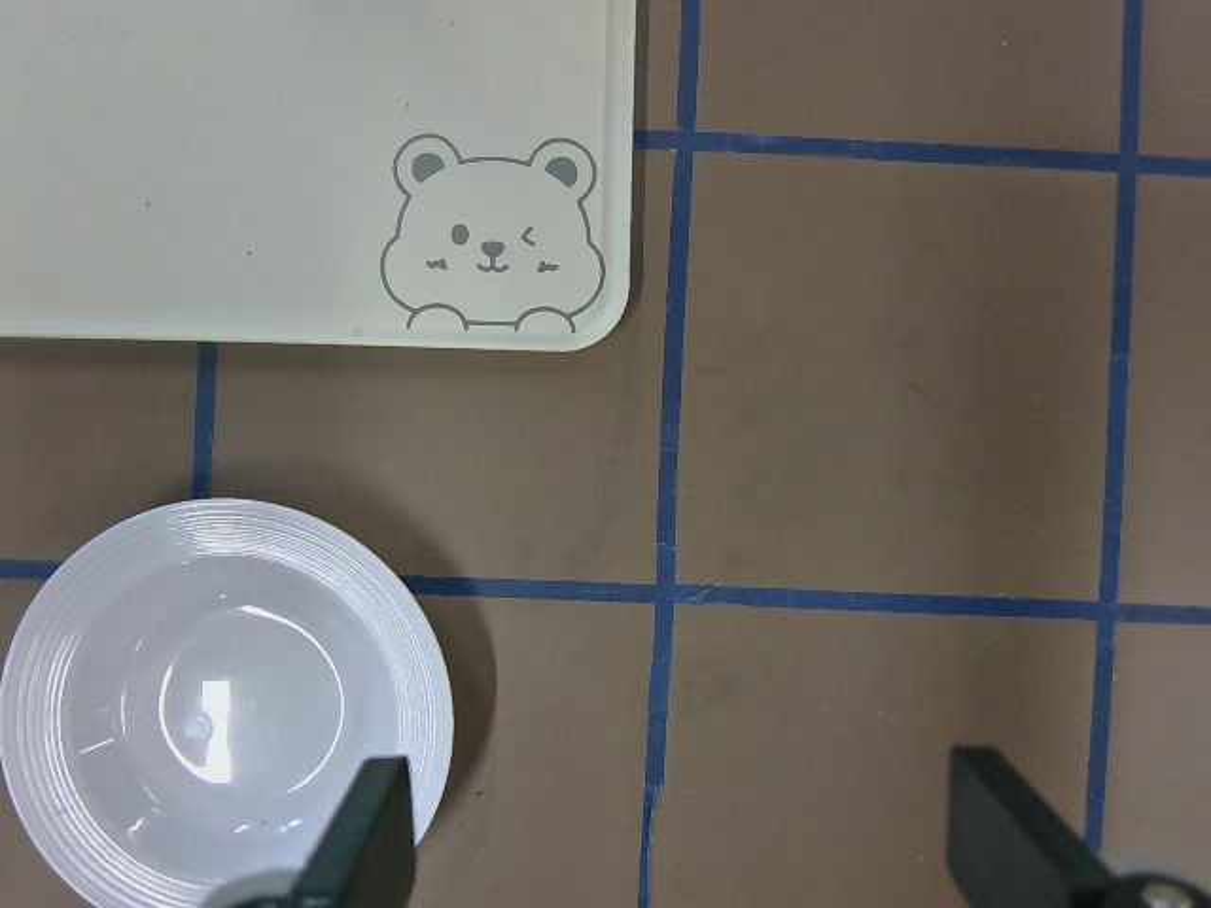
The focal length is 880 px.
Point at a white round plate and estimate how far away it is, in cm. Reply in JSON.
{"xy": [209, 672], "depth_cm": 46.0}
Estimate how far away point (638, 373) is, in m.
0.467
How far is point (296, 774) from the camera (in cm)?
46.4
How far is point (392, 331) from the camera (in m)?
0.462
